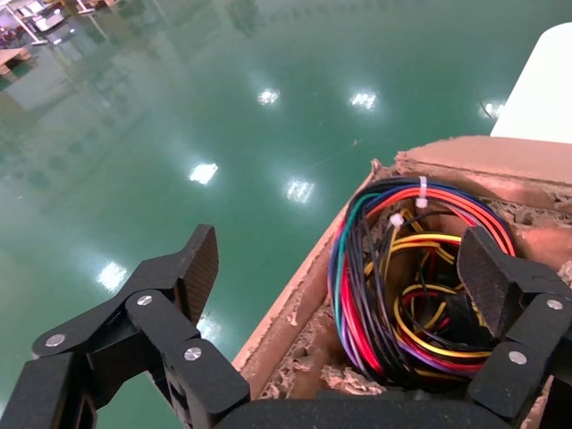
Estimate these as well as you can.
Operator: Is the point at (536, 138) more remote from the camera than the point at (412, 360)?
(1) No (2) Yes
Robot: (2)
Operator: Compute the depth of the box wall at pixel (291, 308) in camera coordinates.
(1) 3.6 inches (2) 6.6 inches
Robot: (2)
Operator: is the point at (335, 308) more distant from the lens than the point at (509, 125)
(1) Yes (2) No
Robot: (2)
